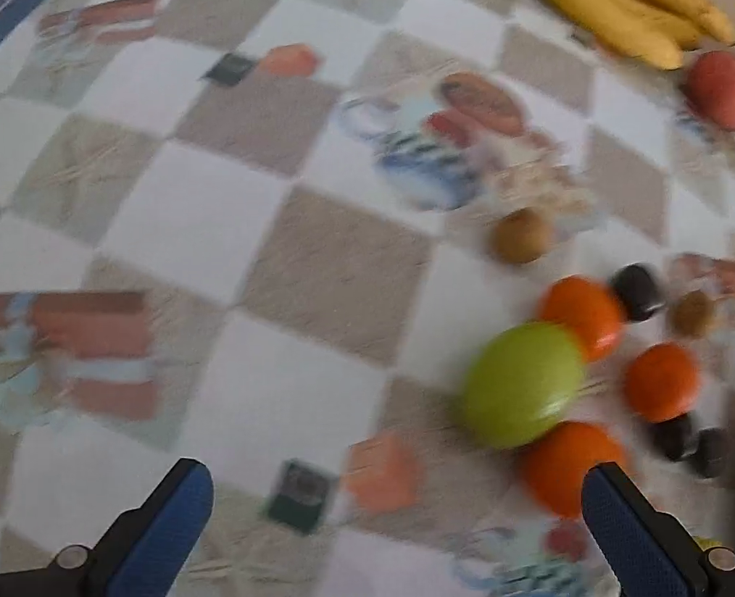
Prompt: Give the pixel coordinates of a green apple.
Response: (x=524, y=383)

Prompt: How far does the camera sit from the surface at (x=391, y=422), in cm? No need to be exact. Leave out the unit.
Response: 16

